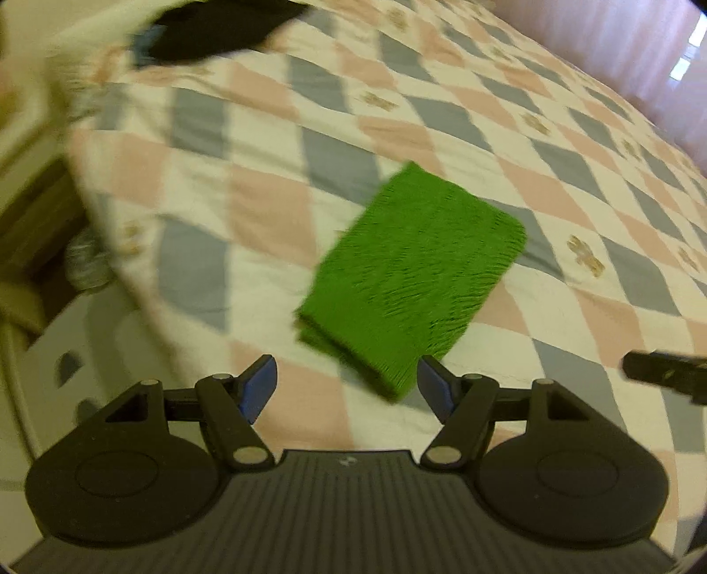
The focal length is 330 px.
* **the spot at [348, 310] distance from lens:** 36.3 centimetres
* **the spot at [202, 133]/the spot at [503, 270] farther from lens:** The spot at [202, 133]
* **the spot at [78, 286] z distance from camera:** 90.1 centimetres
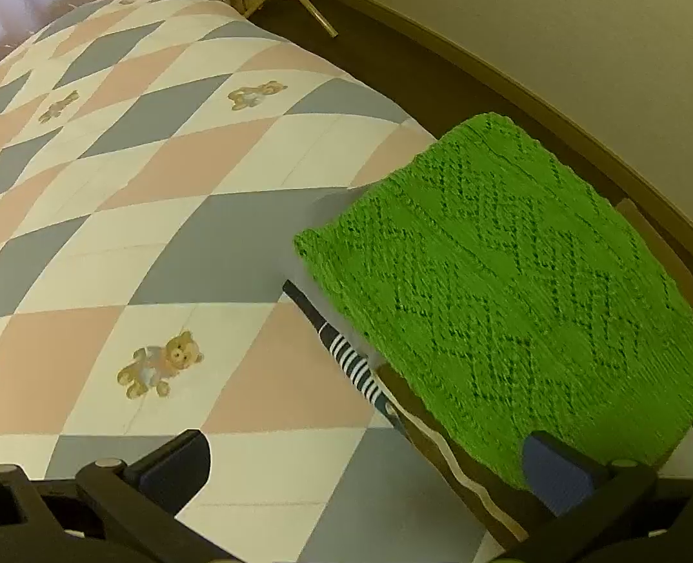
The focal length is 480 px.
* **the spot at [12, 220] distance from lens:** 53.7 centimetres
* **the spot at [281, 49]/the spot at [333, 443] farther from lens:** The spot at [281, 49]
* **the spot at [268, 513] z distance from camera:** 35.1 centimetres
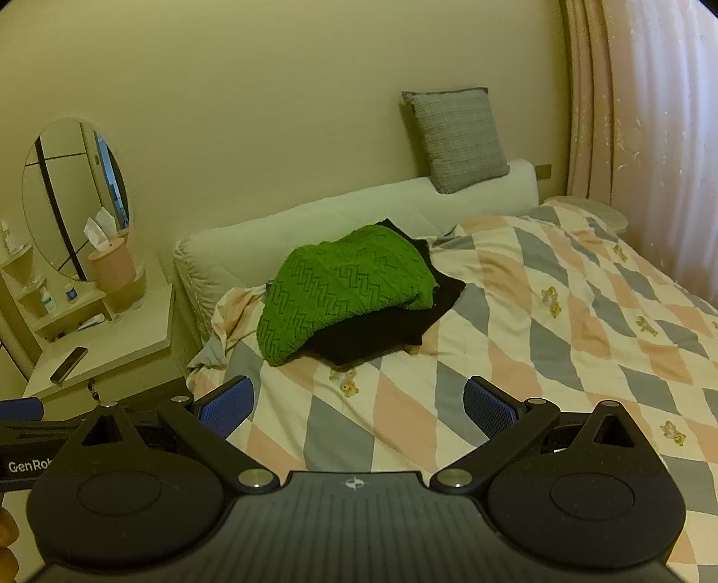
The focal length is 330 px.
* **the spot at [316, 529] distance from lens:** 4.5 centimetres
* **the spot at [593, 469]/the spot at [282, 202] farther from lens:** The spot at [282, 202]
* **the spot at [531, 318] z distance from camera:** 73.2 centimetres
